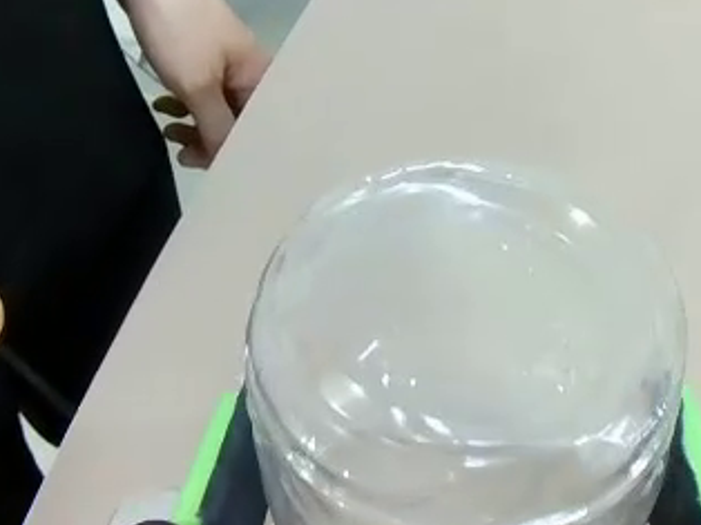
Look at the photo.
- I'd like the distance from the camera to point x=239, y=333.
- 22.8 cm
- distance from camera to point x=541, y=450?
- 10.0 cm
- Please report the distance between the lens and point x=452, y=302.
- 11.0 cm
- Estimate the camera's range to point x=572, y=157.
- 26.3 cm
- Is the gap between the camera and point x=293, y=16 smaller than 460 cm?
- yes
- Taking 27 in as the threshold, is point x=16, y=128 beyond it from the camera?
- no
